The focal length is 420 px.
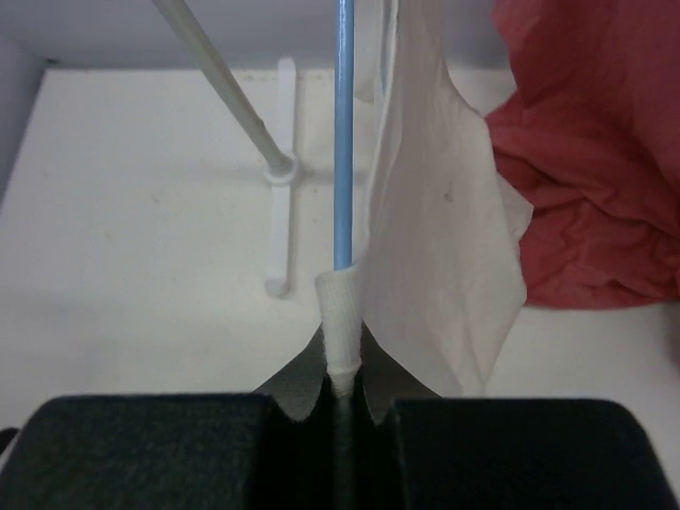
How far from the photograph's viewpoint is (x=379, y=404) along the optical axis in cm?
7.2

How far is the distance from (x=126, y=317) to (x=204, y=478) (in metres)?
0.686

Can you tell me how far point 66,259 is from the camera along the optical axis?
67.4 centimetres

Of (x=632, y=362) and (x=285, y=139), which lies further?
(x=285, y=139)

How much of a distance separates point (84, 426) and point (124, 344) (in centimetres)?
67.4

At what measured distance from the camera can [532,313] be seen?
528mm

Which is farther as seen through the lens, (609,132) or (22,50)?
(22,50)

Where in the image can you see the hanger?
(342,128)

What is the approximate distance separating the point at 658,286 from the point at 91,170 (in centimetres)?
85.8

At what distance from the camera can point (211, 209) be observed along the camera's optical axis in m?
0.648

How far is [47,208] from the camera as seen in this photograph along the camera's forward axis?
0.707 meters

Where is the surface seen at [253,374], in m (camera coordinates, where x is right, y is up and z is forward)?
(-0.130, -0.155, 0.573)

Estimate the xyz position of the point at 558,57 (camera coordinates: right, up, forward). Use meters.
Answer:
(0.242, 0.235, 0.476)

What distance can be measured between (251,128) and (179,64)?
0.352 meters

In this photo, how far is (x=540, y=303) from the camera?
51.9 centimetres

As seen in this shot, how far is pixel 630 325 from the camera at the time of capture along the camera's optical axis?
0.503 meters

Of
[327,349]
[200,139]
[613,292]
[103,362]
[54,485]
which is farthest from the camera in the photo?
[200,139]

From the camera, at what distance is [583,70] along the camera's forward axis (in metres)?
0.480
